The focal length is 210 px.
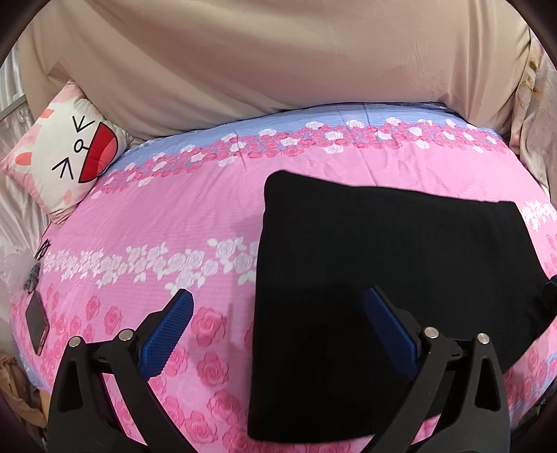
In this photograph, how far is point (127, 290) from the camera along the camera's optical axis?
0.699ft

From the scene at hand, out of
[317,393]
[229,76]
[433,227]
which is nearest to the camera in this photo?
[317,393]

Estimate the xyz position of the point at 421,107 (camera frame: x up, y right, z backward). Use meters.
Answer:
(0.324, 0.394, -0.421)

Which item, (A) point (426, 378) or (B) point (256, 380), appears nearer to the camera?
(A) point (426, 378)

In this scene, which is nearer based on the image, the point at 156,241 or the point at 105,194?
the point at 156,241

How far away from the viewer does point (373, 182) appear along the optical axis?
0.910 ft

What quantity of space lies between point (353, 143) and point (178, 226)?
0.325 metres

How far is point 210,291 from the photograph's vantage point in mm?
203

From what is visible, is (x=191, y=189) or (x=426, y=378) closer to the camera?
(x=426, y=378)

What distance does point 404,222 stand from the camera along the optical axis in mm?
160

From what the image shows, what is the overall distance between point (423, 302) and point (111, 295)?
337 millimetres

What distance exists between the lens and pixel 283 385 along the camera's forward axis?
0.108 meters

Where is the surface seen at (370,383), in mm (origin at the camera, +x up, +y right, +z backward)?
(-100, 59, -99)

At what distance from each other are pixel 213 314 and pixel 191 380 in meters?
0.070

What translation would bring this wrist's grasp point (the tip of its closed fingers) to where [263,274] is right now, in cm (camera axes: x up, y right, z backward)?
(-0.2, -1.0, -3.3)

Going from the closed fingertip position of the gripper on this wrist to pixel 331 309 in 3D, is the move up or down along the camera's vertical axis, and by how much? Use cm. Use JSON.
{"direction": "down", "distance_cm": 2.1}

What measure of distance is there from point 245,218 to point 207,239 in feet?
0.177

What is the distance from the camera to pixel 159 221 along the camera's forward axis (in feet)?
0.945

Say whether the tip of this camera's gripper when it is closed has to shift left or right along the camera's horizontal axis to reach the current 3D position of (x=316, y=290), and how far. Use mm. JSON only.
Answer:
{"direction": "right", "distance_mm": 28}

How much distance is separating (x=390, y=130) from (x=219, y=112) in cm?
40.0

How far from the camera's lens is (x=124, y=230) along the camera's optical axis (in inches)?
11.47

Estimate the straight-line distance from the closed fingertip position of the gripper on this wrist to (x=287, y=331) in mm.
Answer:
36

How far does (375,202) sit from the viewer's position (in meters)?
0.175

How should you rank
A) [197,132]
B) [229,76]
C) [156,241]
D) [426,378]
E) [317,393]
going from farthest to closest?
1. [197,132]
2. [229,76]
3. [156,241]
4. [317,393]
5. [426,378]

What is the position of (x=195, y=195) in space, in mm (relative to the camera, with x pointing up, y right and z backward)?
(49, -127, -316)

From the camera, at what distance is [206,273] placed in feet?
0.716

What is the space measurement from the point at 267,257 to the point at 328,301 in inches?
2.36
